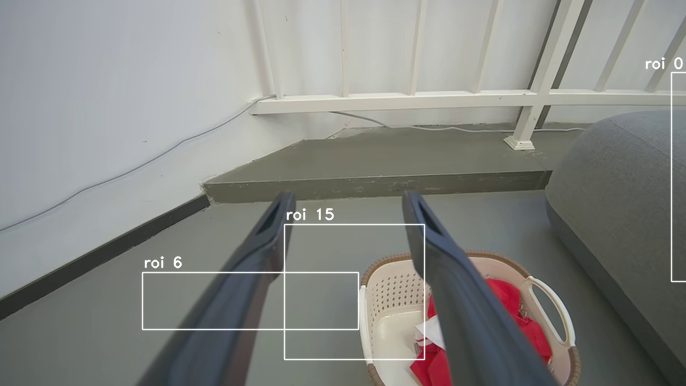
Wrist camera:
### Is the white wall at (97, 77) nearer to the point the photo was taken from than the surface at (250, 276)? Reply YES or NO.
NO

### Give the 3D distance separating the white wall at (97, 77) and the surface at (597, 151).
39.1 in

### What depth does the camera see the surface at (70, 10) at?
16.6 in

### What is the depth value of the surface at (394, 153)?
35.1 in

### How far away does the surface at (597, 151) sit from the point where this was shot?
20.2 in

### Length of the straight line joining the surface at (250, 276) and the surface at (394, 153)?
33.6 in

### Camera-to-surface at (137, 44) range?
20.4 in

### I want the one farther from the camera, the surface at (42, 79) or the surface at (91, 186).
the surface at (91, 186)

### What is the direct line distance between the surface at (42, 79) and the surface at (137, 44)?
7.0 in

